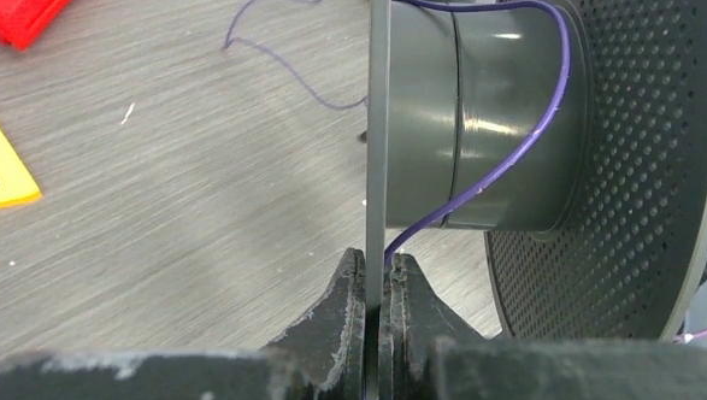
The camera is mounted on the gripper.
Operator: What's the camera depth reading for the spot at pixel (263, 256)?
Robot: 49.1 centimeters
Operator: dist the spot at pixel (641, 18) to the spot at pixel (496, 109)?
Robot: 4.7 centimeters
Operator: Checking: how far is the spot at pixel (541, 263) from my camera right now?
Robot: 18.2 centimeters
Operator: Is the spot at pixel (482, 264) further away from the camera than the spot at pixel (641, 18)? Answer yes or no.
Robot: Yes
Operator: From the camera, how far is the spot at pixel (661, 307)?
Robot: 11.9 centimeters
Operator: distance camera the spot at pixel (496, 109)
Robot: 16.0 centimeters
